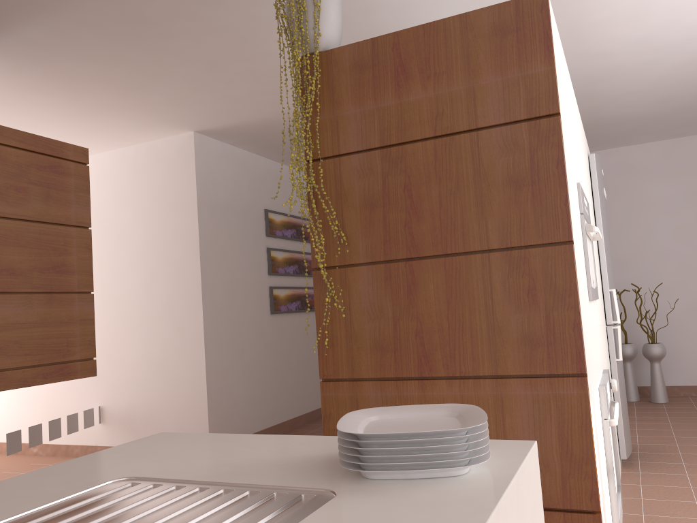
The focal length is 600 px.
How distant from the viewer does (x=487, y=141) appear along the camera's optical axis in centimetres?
195

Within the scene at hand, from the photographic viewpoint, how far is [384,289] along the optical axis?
6.83 feet

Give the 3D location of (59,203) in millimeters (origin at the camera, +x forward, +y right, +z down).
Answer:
(3011, -1441, -287)

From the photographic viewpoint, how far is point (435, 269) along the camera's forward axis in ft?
6.59

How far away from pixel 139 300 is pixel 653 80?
415 cm

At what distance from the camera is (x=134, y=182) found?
4863mm

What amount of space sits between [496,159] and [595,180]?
203 centimetres

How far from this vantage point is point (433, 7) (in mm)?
2977

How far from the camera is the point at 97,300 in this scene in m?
4.97

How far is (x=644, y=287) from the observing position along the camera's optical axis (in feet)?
19.6

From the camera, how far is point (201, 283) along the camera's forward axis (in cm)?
454

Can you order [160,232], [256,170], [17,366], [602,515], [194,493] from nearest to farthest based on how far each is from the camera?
1. [194,493]
2. [602,515]
3. [17,366]
4. [160,232]
5. [256,170]

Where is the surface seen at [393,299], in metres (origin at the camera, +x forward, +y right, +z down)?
(2.07, 0.15, 0.13)

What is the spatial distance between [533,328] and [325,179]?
89cm

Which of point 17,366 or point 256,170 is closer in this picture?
point 17,366

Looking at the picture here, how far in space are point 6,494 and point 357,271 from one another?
4.47ft

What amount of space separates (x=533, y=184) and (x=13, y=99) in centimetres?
335

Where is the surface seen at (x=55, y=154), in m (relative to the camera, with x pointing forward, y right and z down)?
(3.02, -1.46, -0.53)

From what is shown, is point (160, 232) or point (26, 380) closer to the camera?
point (26, 380)

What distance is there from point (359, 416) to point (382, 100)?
1386 mm

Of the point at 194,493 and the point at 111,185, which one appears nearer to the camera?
the point at 194,493

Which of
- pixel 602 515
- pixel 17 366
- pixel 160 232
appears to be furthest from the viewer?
pixel 160 232

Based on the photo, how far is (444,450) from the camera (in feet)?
2.78
